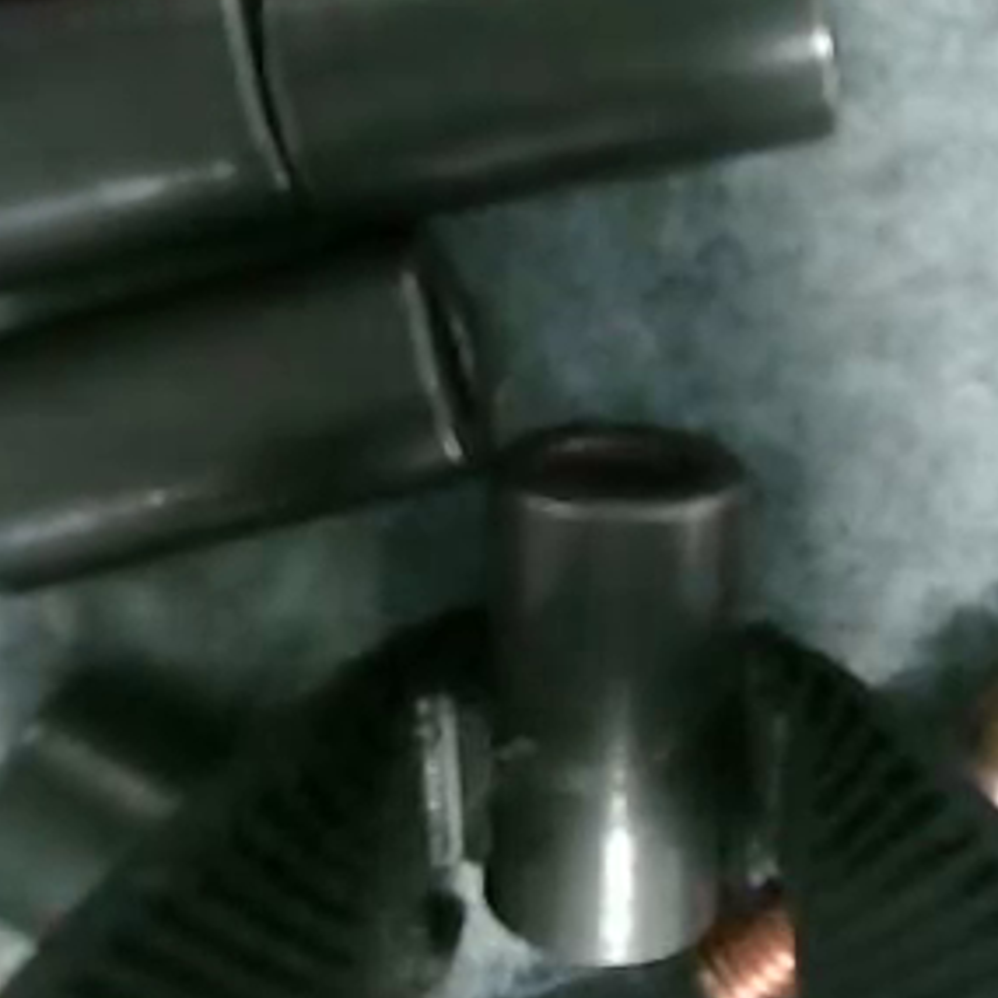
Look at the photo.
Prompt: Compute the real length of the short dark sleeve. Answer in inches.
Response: Maybe 1.4 inches.

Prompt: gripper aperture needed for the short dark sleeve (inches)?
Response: Maybe 0.7 inches.

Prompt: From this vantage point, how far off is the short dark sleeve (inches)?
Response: 3.9 inches.

